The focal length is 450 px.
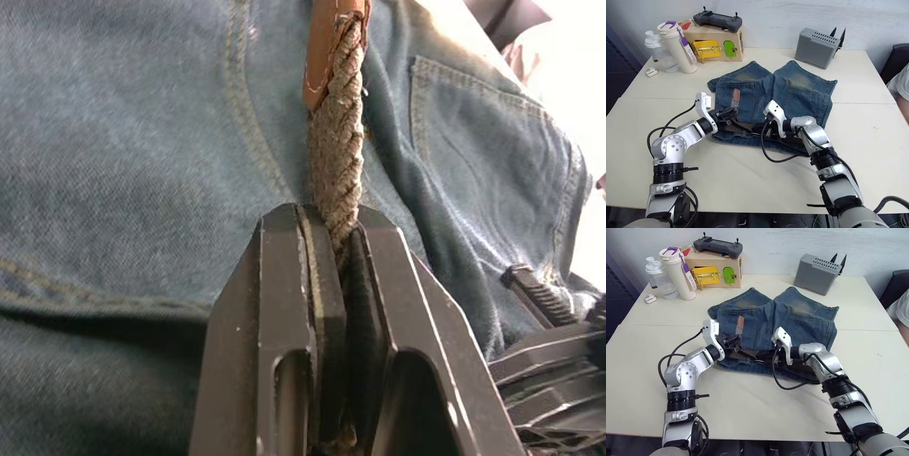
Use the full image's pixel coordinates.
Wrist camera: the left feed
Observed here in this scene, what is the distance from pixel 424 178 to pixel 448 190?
0.05 meters

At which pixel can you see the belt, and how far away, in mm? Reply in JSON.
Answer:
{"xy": [336, 160], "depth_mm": 79}

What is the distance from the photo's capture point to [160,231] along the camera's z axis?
5.71 inches

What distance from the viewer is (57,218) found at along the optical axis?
129 millimetres

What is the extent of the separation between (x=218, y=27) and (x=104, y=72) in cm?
7.1

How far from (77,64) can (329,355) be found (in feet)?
0.49

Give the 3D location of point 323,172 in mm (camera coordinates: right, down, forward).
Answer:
(4, -10, 83)

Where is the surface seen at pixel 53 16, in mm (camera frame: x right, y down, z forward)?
(-93, -79, 160)

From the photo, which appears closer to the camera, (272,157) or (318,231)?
(318,231)

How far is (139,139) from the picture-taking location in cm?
15.8

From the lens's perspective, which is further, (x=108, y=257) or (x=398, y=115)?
(x=398, y=115)

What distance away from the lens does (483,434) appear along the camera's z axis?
0.05 metres

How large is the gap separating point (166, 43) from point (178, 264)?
10.8 cm

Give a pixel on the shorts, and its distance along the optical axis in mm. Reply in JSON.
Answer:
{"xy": [97, 114], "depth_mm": 153}

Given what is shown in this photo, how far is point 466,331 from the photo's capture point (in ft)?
0.21

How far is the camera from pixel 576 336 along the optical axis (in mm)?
163

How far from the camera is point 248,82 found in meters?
0.21

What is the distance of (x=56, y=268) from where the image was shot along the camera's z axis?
0.406ft

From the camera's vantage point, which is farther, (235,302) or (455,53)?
(455,53)
